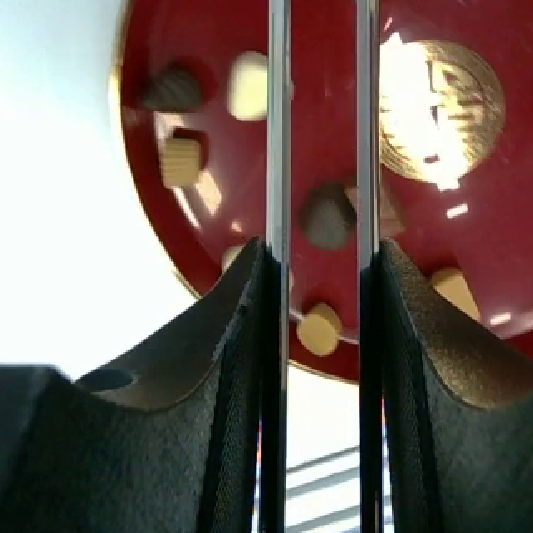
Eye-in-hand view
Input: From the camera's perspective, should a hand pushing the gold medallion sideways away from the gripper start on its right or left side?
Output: left
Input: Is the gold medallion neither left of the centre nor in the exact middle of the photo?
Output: yes
